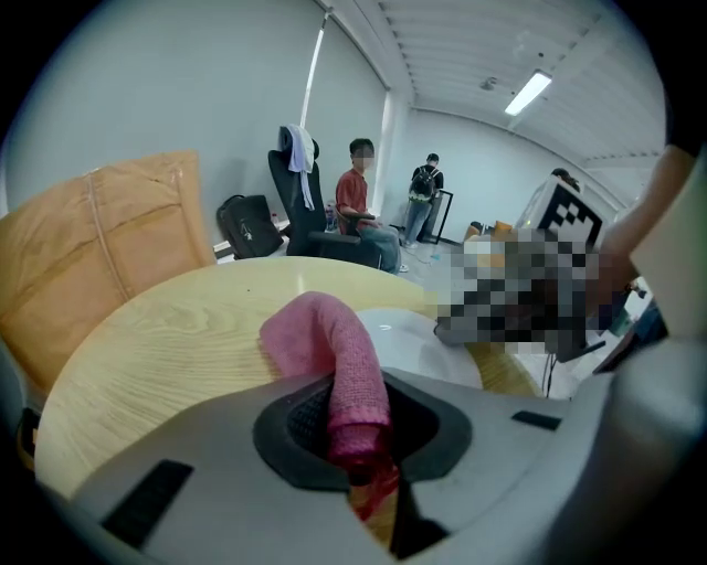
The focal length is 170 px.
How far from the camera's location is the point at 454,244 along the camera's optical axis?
124.58 inches

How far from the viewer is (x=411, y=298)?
261 millimetres

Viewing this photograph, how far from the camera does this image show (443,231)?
10.392 ft

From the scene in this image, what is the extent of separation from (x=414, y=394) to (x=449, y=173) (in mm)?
3805

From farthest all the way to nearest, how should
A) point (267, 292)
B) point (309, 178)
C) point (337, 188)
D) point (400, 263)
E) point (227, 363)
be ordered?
point (400, 263), point (337, 188), point (309, 178), point (267, 292), point (227, 363)

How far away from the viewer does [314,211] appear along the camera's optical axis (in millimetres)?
1021

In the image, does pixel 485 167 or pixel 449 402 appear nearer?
pixel 449 402

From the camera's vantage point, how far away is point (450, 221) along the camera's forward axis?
3028mm

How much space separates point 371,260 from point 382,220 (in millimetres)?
2244

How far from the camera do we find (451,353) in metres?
0.155

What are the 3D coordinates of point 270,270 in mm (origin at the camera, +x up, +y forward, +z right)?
(22, 267, -147)

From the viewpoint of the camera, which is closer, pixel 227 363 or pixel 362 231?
pixel 227 363

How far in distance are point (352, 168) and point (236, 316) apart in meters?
1.502

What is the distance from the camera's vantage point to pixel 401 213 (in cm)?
332.2

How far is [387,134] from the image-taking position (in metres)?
2.077

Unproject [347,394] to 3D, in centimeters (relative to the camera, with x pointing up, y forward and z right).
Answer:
(-4.9, 6.4, -0.3)

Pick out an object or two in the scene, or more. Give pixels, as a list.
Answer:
- pink cloth [331,359]

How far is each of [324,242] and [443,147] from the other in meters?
3.487
